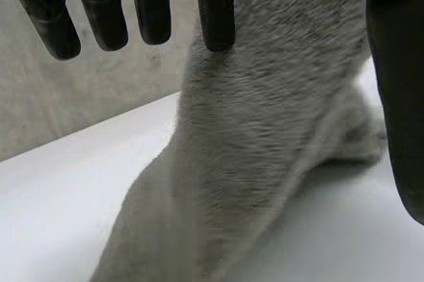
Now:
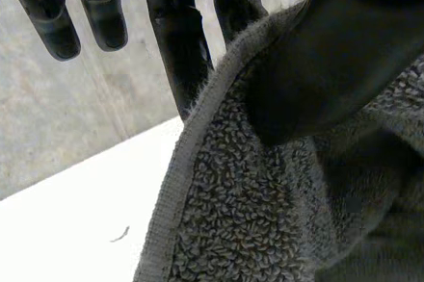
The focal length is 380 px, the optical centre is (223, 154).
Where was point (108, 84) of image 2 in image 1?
[43, 74]
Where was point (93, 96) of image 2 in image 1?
[25, 87]
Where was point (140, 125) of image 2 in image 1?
[76, 122]
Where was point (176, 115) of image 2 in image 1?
[116, 113]
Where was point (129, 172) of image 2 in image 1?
[62, 173]
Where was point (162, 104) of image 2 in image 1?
[102, 101]
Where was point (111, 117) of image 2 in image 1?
[44, 112]
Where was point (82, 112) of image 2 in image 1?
[10, 103]
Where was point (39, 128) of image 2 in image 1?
out of view
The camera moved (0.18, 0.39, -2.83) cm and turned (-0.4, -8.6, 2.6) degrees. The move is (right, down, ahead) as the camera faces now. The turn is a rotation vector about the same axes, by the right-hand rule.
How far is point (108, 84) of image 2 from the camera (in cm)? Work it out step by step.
Match in image 1: (43, 74)
Lens distortion: small
Without the rotation = (43, 74) rotated by (0.4, 8.6, -2.6) degrees = (105, 82)
Shift in x = 105 - 108 = -3 px, too small to triangulate
Depth ~ 67.2 cm
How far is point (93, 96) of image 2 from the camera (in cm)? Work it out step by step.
Match in image 1: (25, 87)
Lens distortion: small
Without the rotation = (25, 87) rotated by (0.4, 8.6, -2.6) degrees = (90, 96)
Shift in x = 90 - 93 = -3 px, too small to triangulate
Depth ~ 66.3 cm
